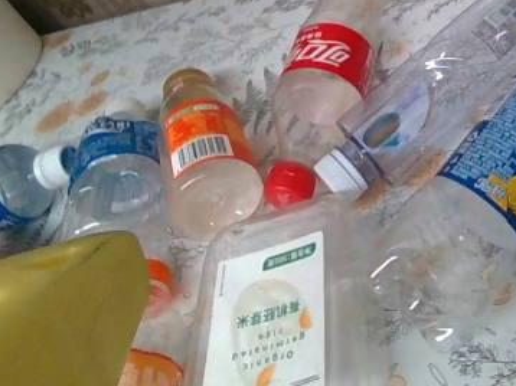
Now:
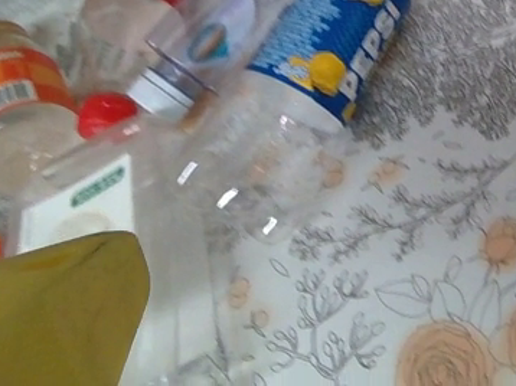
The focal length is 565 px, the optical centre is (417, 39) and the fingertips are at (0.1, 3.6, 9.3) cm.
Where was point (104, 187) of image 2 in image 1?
[295, 258]
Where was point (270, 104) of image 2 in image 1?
[463, 215]
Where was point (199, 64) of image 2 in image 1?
[374, 149]
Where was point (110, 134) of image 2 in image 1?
[303, 207]
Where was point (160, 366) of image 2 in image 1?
out of view
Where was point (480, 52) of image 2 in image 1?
out of view
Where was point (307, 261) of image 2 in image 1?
[467, 376]
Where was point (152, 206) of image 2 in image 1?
[339, 289]
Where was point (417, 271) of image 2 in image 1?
out of view
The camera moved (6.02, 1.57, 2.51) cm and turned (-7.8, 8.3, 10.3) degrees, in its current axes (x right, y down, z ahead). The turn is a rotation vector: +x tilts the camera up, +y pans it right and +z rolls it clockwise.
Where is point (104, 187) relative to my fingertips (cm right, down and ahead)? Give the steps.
Same point in image 1: (295, 258)
Lens distortion: small
Corrected for the turn = (295, 258) rotated by (7.8, -8.3, -10.3) degrees = (249, 205)
Parallax in x = 249 - 104 = 145 px
Pixels from centre = 249 - 417 = -168 px
Depth = (focal length * move right - pixels from centre * move ahead) / parallax = (565 * 6.02 - (-168) * 2.51) / 145 = (3401.3 - (-421.68)) / 145 = 3822.98 / 145 = 26.4 cm
Right of the camera ≈ -14.9 cm
Down from the camera ≈ 7.0 cm
Offset = (right, down, depth) - fingertips = (-14.9, 7.0, 26.4) - (0.1, 3.6, 9.3) = (-15.0, 3.4, 17.1) cm
If I closed now, would that point be between the fingertips? no
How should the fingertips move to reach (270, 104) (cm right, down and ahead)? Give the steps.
Same point in image 1: (463, 215)
Lens distortion: small
Corrected for the turn = (463, 215) rotated by (7.8, -8.3, -10.3) degrees = (404, 130)
Parallax in x = 404 - 270 = 134 px
Pixels from centre = 404 - 417 = -13 px
Depth = (focal length * move right - pixels from centre * move ahead) / parallax = (565 * 6.02 - (-13) * 2.51) / 134 = (3401.3 - (-32.63)) / 134 = 3433.93 / 134 = 25.6 cm
Right of the camera = (x - centre x) * depth / focal length = (270 - 417) * 25.6 / 565 = -6.7 cm
Down from the camera = (y - centre y) * depth / focal length = (104 - 39) * 25.6 / 565 = 2.9 cm
Offset = (right, down, depth) - fingertips = (-6.7, 2.9, 25.6) - (0.1, 3.6, 9.3) = (-6.8, -0.7, 16.3) cm
If I closed now, would that point be between the fingertips? no
